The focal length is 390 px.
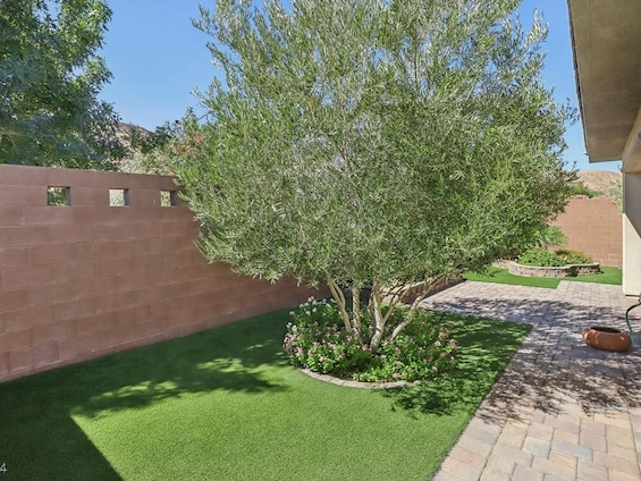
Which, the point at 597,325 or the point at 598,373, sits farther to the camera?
the point at 597,325

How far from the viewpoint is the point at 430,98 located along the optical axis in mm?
4449

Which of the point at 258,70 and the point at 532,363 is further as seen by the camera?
the point at 532,363

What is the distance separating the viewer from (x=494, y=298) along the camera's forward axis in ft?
37.1

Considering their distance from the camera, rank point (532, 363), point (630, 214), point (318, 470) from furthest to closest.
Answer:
point (630, 214)
point (532, 363)
point (318, 470)

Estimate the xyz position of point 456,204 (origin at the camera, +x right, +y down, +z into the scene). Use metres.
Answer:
(1.50, -0.40, 4.40)

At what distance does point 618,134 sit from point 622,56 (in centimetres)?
517

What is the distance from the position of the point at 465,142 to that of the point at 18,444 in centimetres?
571

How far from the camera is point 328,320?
7349 mm

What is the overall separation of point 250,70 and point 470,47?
2.85m

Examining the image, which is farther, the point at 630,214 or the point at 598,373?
the point at 630,214

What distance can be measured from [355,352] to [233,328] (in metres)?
3.26

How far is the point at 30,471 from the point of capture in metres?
3.46

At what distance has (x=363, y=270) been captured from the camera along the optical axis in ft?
15.7

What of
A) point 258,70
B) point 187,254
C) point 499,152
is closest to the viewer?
point 499,152

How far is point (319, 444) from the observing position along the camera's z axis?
3.98 meters

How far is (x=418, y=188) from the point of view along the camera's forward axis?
4437 millimetres

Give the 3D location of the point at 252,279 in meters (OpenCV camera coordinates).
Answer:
(-1.55, 0.89, 8.85)

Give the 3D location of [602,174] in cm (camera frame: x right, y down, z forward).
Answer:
(3715, -876, 5313)

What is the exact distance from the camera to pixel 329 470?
357cm

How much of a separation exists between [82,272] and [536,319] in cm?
921

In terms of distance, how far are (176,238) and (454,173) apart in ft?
17.2

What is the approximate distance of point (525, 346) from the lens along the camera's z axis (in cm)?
717
